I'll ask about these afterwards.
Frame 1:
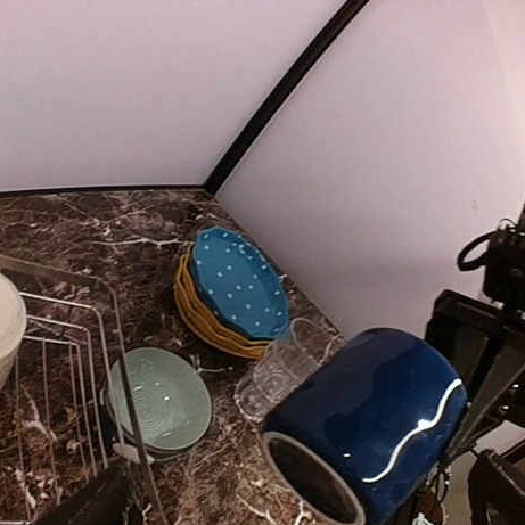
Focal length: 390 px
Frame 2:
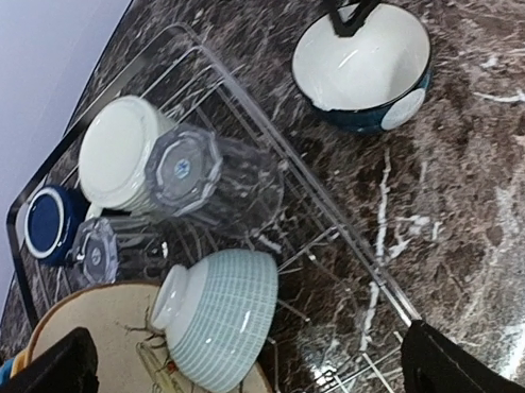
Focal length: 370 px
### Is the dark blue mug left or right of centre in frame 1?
right

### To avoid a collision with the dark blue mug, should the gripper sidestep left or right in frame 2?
right

